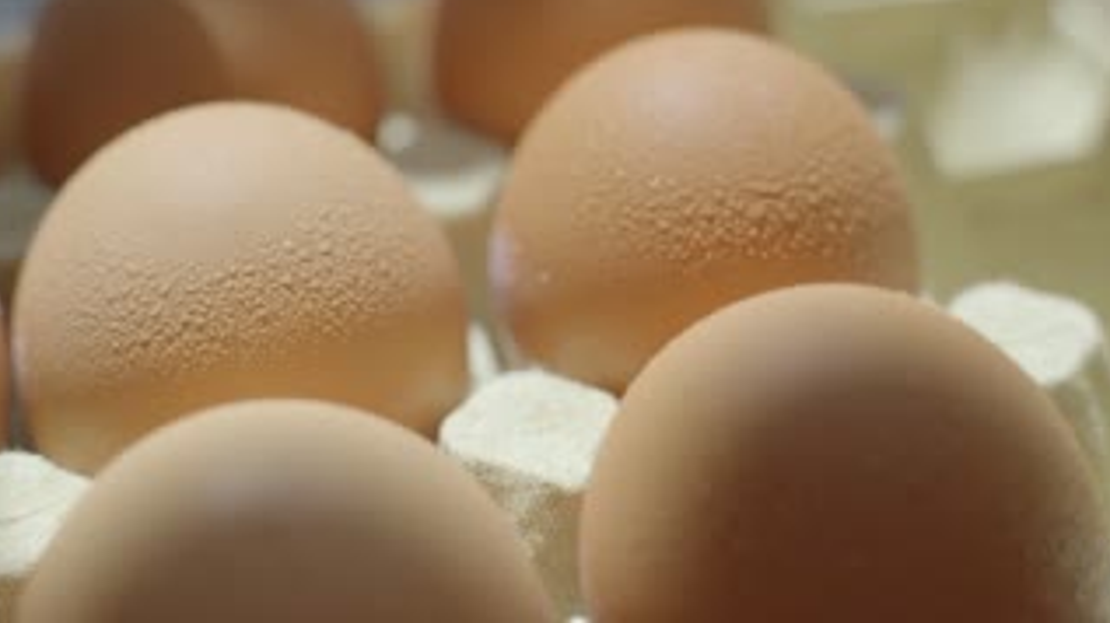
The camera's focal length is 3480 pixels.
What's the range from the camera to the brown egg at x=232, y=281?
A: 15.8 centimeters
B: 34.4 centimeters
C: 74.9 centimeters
B: 34.4 centimeters

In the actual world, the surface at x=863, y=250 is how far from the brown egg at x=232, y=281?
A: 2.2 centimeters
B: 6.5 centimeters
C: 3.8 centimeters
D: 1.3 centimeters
B: 6.5 centimeters

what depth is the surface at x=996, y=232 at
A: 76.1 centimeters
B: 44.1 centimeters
B: 44.1 centimeters

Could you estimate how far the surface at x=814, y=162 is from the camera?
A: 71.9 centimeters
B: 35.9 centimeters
B: 35.9 centimeters

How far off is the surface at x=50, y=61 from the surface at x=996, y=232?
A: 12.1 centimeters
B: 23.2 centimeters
A: 12.1 centimeters

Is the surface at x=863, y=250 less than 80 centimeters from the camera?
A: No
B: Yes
B: Yes

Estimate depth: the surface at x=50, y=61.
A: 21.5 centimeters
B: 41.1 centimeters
B: 41.1 centimeters

